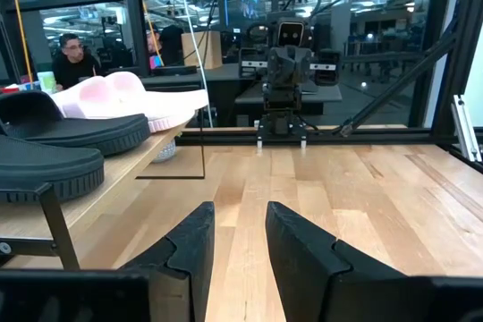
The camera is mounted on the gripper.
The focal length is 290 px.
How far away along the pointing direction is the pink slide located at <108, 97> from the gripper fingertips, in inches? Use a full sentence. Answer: The remaining forward travel before the fingers are even with the pink slide located at <108, 97> is 12.2 inches.
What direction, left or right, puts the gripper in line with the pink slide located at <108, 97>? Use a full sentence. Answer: The pink slide located at <108, 97> lies to the gripper's left.
